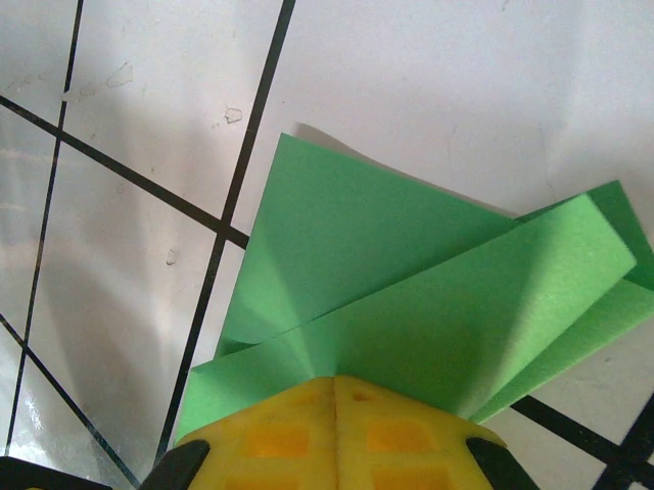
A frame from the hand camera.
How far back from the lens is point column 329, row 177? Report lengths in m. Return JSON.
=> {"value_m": 0.089}
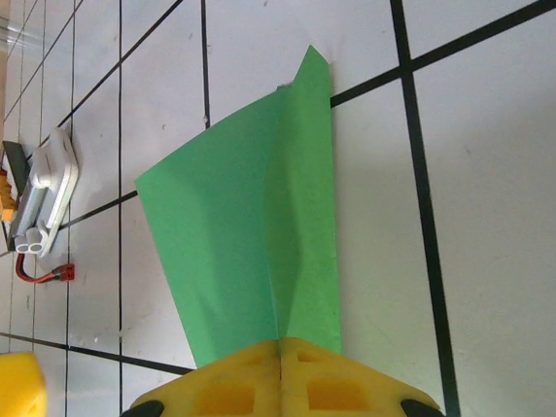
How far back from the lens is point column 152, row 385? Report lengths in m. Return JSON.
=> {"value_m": 0.204}
